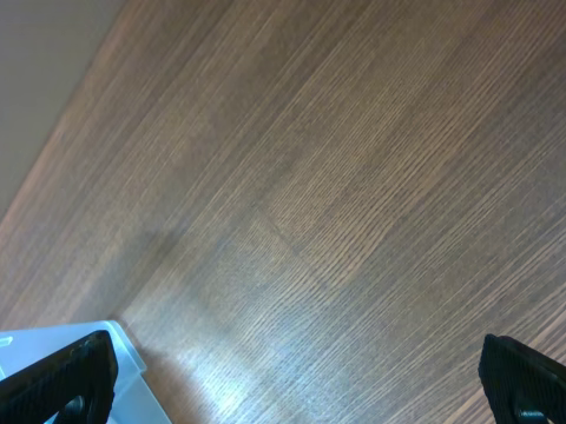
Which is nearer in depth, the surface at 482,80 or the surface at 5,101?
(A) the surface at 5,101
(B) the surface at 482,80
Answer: (B)
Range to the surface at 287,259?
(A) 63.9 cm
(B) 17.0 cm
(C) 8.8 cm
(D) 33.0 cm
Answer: (D)
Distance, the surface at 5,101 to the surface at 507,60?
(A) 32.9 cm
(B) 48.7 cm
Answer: (B)
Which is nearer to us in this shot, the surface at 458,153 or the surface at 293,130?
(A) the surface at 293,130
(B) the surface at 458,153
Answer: (B)
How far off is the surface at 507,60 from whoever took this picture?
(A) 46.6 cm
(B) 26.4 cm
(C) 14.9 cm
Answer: (B)
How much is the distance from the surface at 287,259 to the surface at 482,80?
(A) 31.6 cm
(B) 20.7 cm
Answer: (B)
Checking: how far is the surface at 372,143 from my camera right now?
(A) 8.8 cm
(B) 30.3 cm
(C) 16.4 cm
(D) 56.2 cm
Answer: (B)
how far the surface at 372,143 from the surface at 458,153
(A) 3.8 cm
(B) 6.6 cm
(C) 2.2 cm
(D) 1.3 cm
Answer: (B)
